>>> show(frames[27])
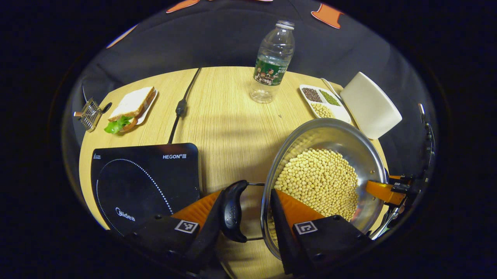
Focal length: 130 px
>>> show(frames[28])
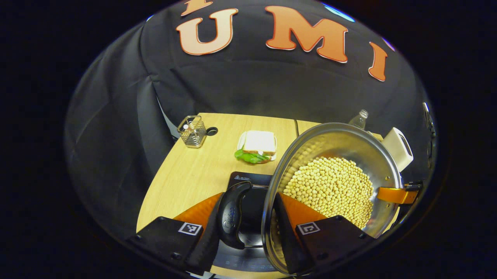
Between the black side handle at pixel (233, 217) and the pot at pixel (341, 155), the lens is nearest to the black side handle.
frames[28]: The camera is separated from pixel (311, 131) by 137 mm.
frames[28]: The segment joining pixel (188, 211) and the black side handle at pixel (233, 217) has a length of 42 mm.
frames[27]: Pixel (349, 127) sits 165 mm from the camera.
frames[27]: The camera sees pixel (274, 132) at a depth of 235 mm.
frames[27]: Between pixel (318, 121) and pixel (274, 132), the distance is 93 mm.
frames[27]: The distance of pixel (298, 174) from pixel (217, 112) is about 199 mm.
